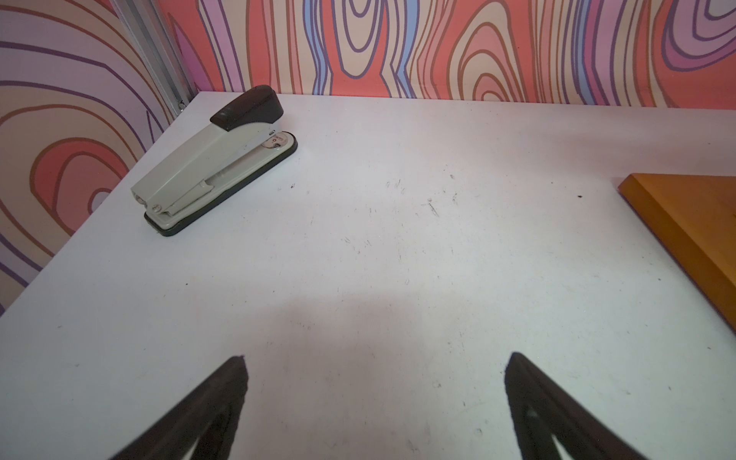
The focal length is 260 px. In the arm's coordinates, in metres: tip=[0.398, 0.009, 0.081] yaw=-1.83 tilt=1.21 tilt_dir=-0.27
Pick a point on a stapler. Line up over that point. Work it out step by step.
Stapler: at (241, 144)
Spot straight below the gripper: (363, 412)
Offset right in the image ≈ -0.117 m
Offset up in the image ≈ 0.190 m
Image right, in the arm's axes = (cos(yaw), sin(yaw)) = (cos(-1.83), sin(-1.83)) = (-0.256, -0.967)
Image up, in the arm's axes = (-sin(yaw), cos(yaw)) = (0.967, -0.256)
Move = offset right × image right + offset up × image up = -0.117 × (-0.256, -0.967) + 0.190 × (0.967, -0.256) = (0.214, 0.064) m
Target = tip + move = (0.398, 0.009) + (0.214, 0.064) = (0.612, 0.073) m
Distance to move = √(0.214² + 0.064²) = 0.223 m
Lined up before moving (within 0.02 m)? 0.223 ≥ 0.02, so no
